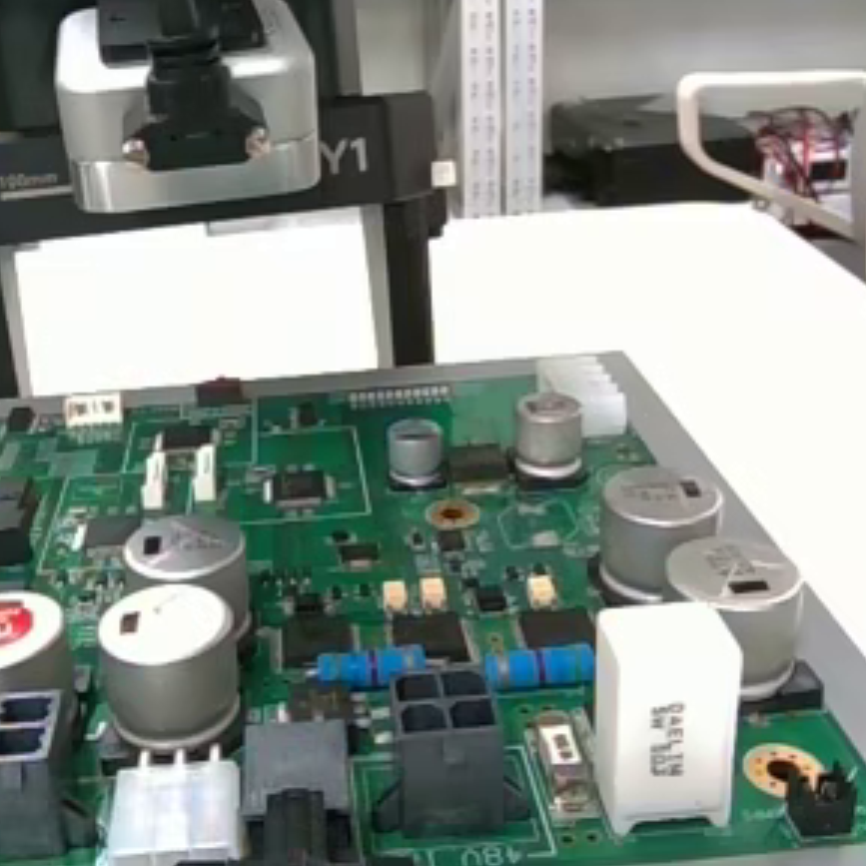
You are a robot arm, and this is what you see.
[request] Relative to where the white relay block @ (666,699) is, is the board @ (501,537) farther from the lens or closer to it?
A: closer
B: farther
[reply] B: farther
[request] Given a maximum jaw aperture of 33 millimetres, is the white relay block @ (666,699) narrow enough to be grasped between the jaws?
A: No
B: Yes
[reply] B: Yes
